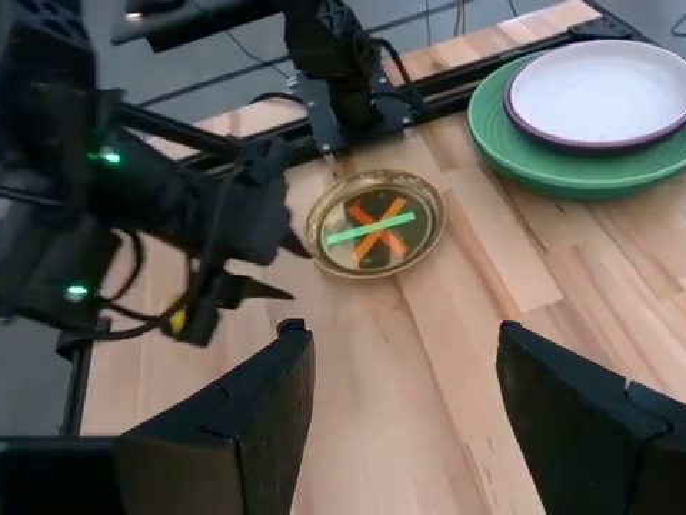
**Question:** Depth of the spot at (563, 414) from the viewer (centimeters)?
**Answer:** 7.6 cm

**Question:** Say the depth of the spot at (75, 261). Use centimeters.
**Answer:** 28.4 cm

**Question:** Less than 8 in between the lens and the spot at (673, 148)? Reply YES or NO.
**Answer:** NO

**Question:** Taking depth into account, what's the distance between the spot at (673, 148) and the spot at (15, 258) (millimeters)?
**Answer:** 551 mm

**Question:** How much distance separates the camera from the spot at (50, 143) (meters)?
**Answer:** 0.253 m

